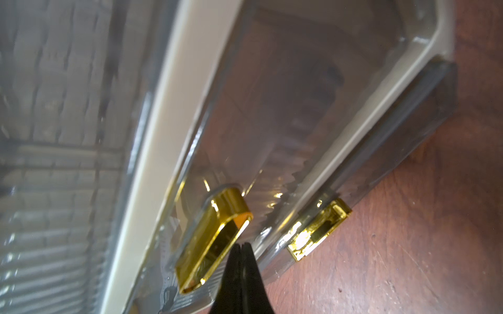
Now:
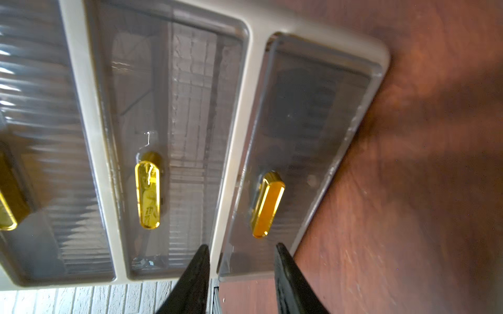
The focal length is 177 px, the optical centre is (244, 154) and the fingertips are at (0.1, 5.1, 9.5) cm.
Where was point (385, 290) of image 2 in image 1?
[427, 290]
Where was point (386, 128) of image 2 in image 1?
[453, 146]
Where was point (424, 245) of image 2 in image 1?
[483, 258]
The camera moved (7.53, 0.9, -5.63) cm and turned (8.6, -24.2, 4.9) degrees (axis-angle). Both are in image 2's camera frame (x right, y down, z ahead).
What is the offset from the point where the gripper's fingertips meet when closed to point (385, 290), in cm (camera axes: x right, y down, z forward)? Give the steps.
Match in image 1: (427, 290)
Lens distortion: small
Without the rotation = (427, 290) rotated by (-8.6, 24.2, -4.9) degrees = (927, 530)
Shift in x = 927 − 385 = 542 px
Pixels from centre = 927 − 244 = 683 px
Depth = (focal length × move right − pixels from centre × move ahead) ÷ shift = (177 × 7.53 − 683 × (-5.63)) ÷ 542 = (1332.81 − (-3845.29)) ÷ 542 = 5178.1 ÷ 542 = 9.6 cm
Right of the camera ≈ 7.7 cm
Down from the camera ≈ 6.9 cm
From the fingertips = (right, down, depth) − fingertips = (7.7, 6.9, 9.6) − (0.1, 5.1, 9.5) = (7.6, 1.8, 0.1) cm
Is that point where the fingertips would close? no
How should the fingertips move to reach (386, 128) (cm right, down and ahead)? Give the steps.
Match in image 1: (453, 146)
Lens distortion: small
Without the rotation = (453, 146) rotated by (-8.6, 24.2, -4.9) degrees = (849, 133)
Shift in x = 849 − 386 = 463 px
Pixels from centre = 849 − 244 = 605 px
Depth = (focal length × move right − pixels from centre × move ahead) ÷ shift = (177 × 7.53 − 605 × (-5.63)) ÷ 463 = (1332.81 − (-3406.15)) ÷ 463 = 4738.96 ÷ 463 = 10.2 cm
Right of the camera ≈ 8.3 cm
Down from the camera ≈ -1.4 cm
From the fingertips = (right, down, depth) − fingertips = (8.3, -1.4, 10.2) − (0.1, 5.1, 9.5) = (8.2, -6.5, 0.7) cm
Is that point where the fingertips would close? no
